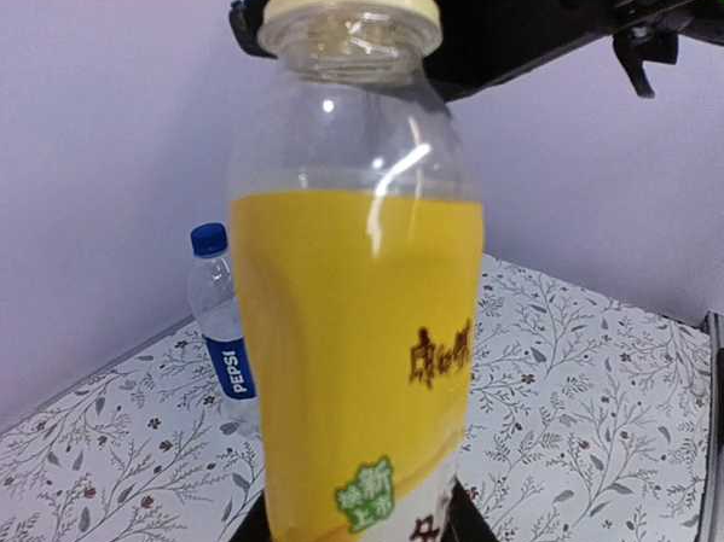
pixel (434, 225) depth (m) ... 0.05
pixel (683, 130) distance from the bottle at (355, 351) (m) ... 0.70
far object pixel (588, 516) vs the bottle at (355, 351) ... pixel (588, 516)
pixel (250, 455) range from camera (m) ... 0.39
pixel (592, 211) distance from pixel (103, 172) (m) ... 0.76
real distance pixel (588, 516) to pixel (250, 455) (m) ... 0.35
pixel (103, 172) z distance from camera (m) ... 0.45
